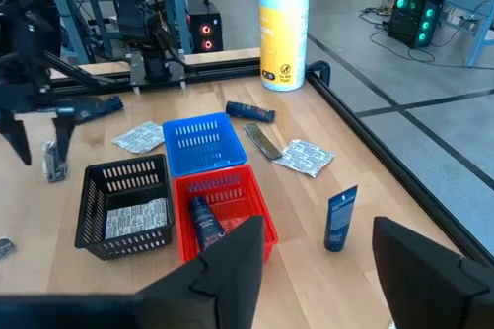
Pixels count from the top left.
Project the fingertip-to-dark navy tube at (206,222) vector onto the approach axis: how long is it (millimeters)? 289 mm
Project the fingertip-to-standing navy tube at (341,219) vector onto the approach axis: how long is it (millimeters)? 264 mm
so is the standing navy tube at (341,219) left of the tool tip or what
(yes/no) no
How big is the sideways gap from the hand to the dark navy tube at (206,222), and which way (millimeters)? left: 127 mm
